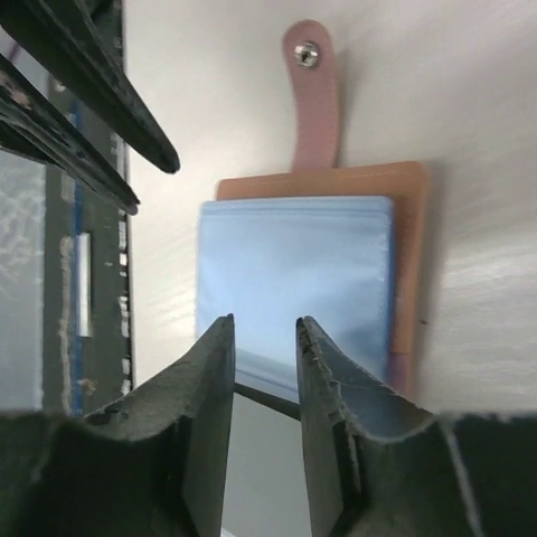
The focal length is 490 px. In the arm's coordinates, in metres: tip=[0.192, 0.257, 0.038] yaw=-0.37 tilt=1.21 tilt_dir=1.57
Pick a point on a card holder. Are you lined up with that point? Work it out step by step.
Card holder: at (297, 252)
Spot straight below the gripper: (329, 328)
Offset right in the image ≈ -0.006 m
Offset up in the image ≈ 0.027 m
Image right, in the arm's axes = (cos(yaw), sin(yaw)) = (cos(-0.37), sin(-0.37)) = (0.932, -0.362)
Image up, in the arm's axes = (-sin(yaw), cos(yaw)) = (0.362, 0.932)
Move = offset right × image right + offset up × image up = -0.006 × (0.932, -0.362) + 0.027 × (0.362, 0.932) = (0.004, 0.027) m
New position = tip + move = (0.192, 0.257) + (0.004, 0.027) = (0.196, 0.284) m
Length of the move = √(0.004² + 0.027²) = 0.027 m
Lined up (within 0.02 m)? 0.027 ≥ 0.02, so no
